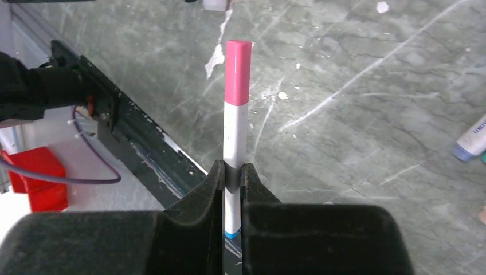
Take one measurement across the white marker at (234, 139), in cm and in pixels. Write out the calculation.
Physical span ~ 1.2 cm
Edges: (223, 139), (246, 140)
Apparent span = sqrt((246 - 223)**2 + (140 - 139)**2) = 23 px
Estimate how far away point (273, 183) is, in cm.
25.2
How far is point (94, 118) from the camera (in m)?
0.424
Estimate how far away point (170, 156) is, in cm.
33.7
